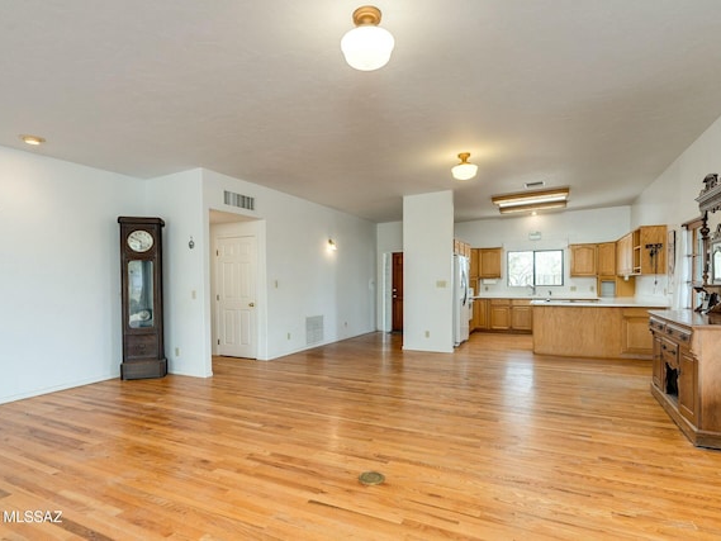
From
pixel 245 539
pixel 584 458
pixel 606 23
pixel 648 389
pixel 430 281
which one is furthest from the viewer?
pixel 430 281

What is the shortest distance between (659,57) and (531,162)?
7.79 feet

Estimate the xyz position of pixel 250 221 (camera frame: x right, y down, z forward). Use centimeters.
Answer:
(-180, -81, 620)

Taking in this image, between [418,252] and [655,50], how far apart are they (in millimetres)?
4456

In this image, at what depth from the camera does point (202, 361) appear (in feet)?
16.8

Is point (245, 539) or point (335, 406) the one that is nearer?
point (245, 539)

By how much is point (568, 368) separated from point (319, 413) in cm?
383

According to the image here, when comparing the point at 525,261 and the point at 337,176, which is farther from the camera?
the point at 525,261

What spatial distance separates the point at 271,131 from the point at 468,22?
2.24m

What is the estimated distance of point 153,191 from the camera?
18.1ft

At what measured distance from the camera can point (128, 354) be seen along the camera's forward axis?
505 cm

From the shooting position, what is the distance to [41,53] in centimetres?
247

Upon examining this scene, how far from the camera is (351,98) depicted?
316 cm

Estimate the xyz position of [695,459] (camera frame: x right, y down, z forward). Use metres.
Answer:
(2.34, 1.32, 2.67)

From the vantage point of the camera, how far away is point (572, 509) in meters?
2.10

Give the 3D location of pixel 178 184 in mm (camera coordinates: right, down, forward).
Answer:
(-2550, -1204, 5311)

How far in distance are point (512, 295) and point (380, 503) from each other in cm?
792

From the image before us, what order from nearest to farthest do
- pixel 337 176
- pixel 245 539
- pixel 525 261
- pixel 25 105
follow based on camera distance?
pixel 245 539 < pixel 25 105 < pixel 337 176 < pixel 525 261

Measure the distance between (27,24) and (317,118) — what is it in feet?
6.73

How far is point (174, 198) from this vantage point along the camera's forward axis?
5.35 metres

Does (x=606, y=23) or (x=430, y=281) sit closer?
(x=606, y=23)

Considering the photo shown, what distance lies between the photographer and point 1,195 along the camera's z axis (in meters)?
4.11

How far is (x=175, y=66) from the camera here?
8.75 ft
